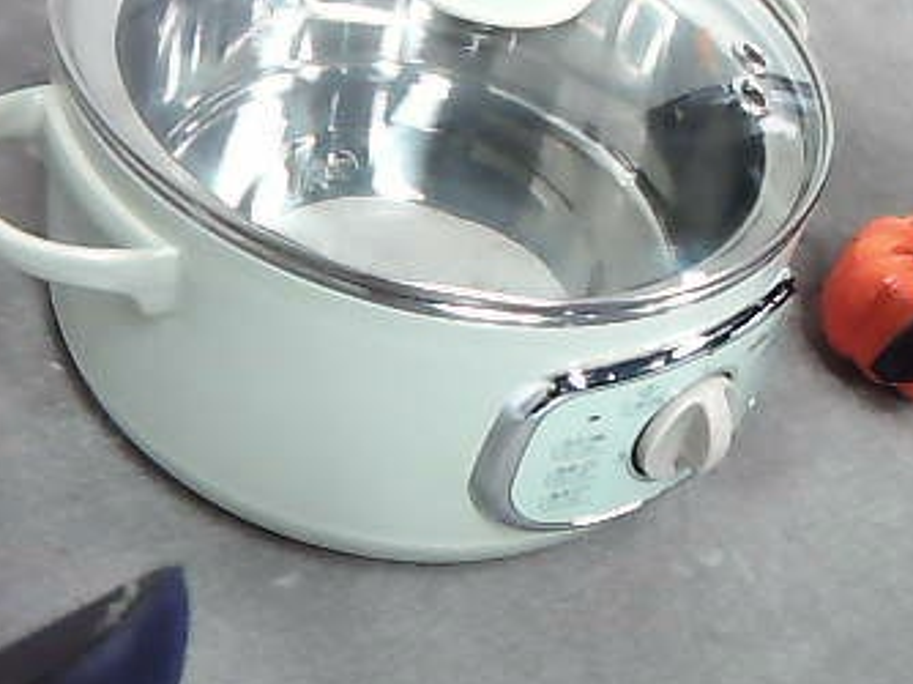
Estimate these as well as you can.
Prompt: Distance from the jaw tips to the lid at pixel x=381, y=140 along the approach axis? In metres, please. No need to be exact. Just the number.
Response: 0.39

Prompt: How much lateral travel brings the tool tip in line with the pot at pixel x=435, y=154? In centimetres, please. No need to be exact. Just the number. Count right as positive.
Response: -7

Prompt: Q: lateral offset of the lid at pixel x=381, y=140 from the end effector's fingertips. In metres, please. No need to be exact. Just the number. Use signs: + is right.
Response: -0.09

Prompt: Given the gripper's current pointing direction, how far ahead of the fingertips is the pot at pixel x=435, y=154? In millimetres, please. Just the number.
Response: 400

